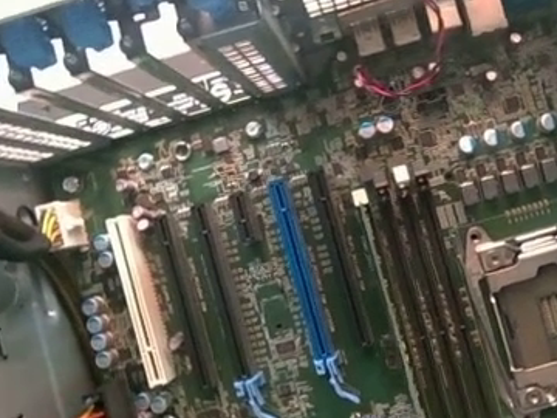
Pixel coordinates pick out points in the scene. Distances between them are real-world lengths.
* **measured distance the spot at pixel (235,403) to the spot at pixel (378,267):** 101 mm
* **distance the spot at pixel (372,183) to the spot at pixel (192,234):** 96 mm
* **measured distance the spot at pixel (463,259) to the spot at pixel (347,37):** 124 mm
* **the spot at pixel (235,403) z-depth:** 317 mm
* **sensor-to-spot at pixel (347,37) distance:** 300 mm
